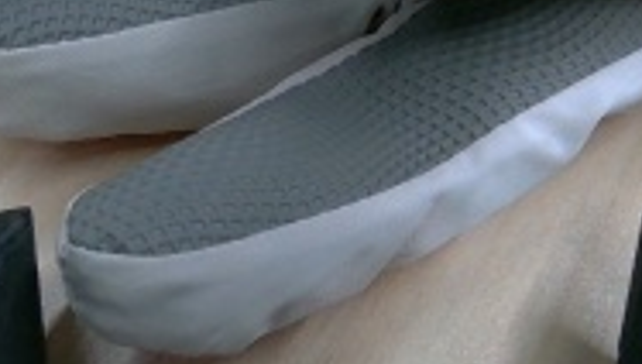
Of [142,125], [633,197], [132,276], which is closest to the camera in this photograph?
[132,276]

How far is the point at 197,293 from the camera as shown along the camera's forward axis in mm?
74

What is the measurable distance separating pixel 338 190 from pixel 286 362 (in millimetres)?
35

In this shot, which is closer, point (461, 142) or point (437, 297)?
point (461, 142)

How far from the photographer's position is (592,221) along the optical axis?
11.7 cm

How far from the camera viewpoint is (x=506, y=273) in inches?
4.42

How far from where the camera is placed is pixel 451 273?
0.112 meters

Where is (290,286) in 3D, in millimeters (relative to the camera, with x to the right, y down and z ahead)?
(-3, 11, 78)

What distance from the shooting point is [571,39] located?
0.291ft

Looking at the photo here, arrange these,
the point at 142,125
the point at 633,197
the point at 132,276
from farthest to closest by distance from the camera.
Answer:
the point at 633,197
the point at 142,125
the point at 132,276

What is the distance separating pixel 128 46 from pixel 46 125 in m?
0.017

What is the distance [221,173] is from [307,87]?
0.017 m

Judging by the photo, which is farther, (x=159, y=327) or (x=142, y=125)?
(x=142, y=125)

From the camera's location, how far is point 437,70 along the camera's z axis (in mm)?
87

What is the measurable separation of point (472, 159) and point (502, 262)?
3.5 cm

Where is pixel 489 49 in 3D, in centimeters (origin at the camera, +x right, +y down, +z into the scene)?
(1.9, -1.5, 8.8)

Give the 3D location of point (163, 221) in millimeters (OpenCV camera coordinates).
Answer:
(-16, 4, 74)

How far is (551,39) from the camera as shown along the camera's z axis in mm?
89

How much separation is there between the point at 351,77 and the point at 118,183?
0.099 ft

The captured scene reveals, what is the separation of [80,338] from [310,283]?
0.136ft

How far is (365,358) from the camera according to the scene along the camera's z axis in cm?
10.4

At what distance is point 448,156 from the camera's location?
8.2 cm
